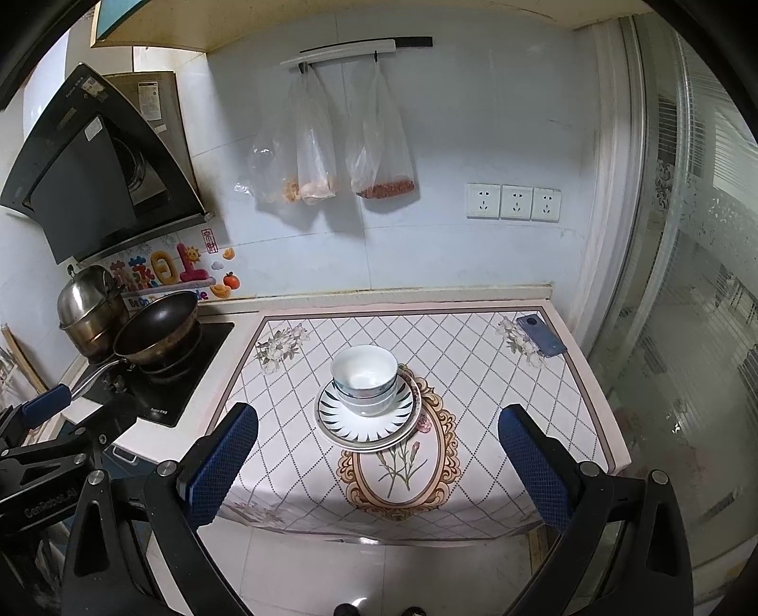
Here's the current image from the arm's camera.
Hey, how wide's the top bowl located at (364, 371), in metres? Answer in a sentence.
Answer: Width-wise, the top bowl located at (364, 371) comes in at 0.114 metres.
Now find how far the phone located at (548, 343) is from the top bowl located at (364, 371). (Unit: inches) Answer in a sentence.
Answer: The distance of the top bowl located at (364, 371) from the phone located at (548, 343) is about 18.1 inches.
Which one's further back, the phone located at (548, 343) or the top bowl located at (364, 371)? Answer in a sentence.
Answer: Given the phone located at (548, 343) and the top bowl located at (364, 371), the farther one from the lens is the phone.
